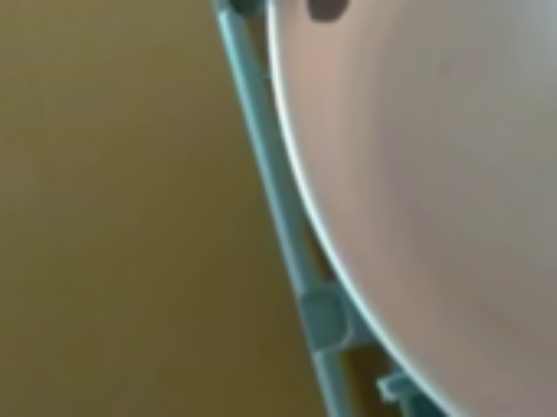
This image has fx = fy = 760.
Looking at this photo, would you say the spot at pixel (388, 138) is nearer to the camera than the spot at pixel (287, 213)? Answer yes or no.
Yes
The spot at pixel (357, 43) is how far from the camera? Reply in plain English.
I'd say 5.0 in.
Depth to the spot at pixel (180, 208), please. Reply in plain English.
It's roughly 18.4 in from the lens.
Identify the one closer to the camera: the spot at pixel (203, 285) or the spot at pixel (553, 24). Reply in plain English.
The spot at pixel (553, 24).
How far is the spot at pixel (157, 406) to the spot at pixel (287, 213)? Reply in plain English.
About 5.6 in apart.
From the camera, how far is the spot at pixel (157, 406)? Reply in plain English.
I'd estimate 17.2 in.
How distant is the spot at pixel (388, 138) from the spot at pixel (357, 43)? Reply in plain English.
About 0.7 in apart.
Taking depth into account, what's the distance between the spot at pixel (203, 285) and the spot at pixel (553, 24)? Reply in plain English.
Roughly 13.4 in.
